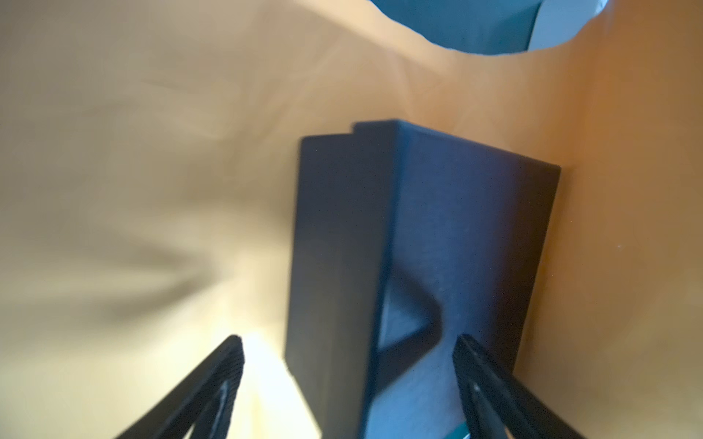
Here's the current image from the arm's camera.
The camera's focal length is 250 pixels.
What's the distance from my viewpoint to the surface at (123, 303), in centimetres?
9.9 cm
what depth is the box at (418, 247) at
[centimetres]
8.2 cm
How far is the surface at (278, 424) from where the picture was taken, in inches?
6.0 in
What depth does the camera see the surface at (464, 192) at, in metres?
0.092 m
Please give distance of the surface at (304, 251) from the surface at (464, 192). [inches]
3.0 in
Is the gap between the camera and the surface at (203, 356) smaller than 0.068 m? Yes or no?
no
